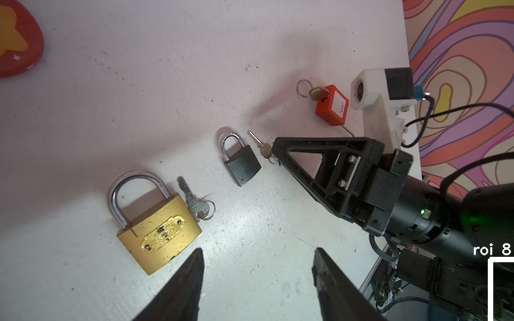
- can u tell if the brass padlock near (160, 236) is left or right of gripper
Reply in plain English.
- To center on the brass padlock near (160, 236), the arm must translate left.
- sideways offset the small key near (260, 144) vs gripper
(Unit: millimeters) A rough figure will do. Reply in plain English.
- The side offset from the fingertips to the small key near (260, 144) works out to 4 mm to the right.
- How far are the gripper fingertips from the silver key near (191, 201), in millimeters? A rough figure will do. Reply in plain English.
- Measured from the fingertips, the silver key near (191, 201) is 96 mm away.
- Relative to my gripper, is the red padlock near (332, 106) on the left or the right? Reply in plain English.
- Relative to the gripper, the red padlock near (332, 106) is on the right.
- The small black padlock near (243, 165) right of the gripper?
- no
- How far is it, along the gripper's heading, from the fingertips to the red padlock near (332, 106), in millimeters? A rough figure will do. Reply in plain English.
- To be level with the red padlock near (332, 106), the gripper must still advance 189 mm.
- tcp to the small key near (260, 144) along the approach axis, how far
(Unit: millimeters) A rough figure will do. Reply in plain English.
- The gripper's remaining advance to be level with the small key near (260, 144) is 132 mm.
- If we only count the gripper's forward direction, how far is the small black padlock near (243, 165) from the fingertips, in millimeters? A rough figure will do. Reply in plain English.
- Along the gripper's pointing direction, the small black padlock near (243, 165) lies ahead of the fingertips by 100 mm.
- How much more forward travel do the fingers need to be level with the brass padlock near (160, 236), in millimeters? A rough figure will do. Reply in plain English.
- Measured along the approach axis, the fingertips are short of the brass padlock near (160, 236) by 38 mm.
